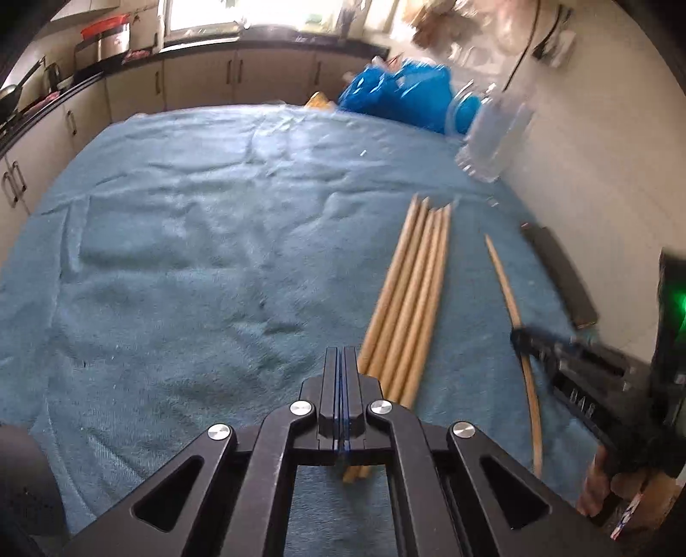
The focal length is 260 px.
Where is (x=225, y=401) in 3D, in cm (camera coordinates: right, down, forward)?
(-5.8, 5.8, 11.5)

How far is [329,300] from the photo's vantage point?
6.42 inches

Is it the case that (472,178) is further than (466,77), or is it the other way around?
(466,77)

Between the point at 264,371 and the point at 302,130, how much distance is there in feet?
0.975

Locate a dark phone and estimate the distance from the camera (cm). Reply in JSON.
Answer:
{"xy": [562, 274], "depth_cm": 24.9}

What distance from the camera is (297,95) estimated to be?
1.020 meters

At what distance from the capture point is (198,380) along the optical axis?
116 millimetres

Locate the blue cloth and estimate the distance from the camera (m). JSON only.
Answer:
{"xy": [171, 256], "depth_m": 0.153}

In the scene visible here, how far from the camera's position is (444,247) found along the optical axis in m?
0.213

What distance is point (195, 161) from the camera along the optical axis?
0.713ft

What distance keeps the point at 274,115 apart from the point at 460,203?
0.281m

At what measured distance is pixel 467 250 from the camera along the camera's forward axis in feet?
0.746

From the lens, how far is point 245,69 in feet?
2.757

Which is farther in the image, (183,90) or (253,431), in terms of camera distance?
(183,90)

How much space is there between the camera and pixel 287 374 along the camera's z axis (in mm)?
131

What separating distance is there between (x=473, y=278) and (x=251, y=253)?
179 millimetres

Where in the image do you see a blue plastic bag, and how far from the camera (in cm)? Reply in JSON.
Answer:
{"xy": [398, 94], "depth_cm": 50.0}

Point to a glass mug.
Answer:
(492,133)

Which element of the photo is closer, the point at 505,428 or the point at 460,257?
the point at 505,428

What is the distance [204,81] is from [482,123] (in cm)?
123.0

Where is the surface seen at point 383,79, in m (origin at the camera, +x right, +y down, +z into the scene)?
(0.107, -0.513, 0.499)
